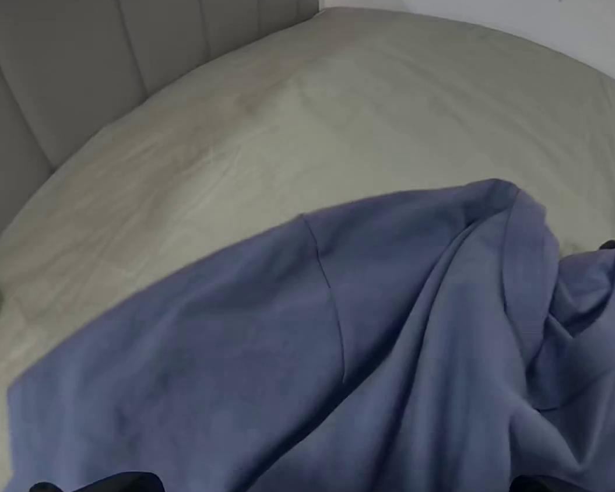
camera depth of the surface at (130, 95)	38.0 cm
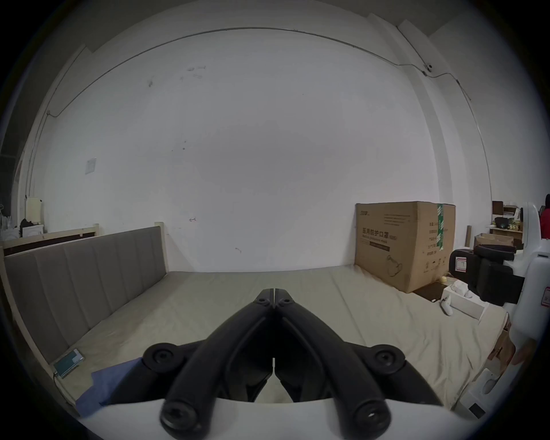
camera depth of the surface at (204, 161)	105.6 cm
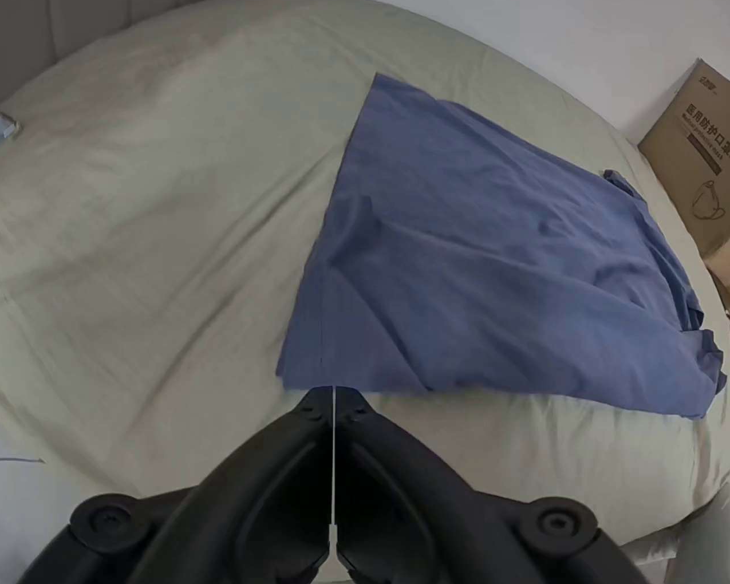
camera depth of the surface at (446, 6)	70.9 cm
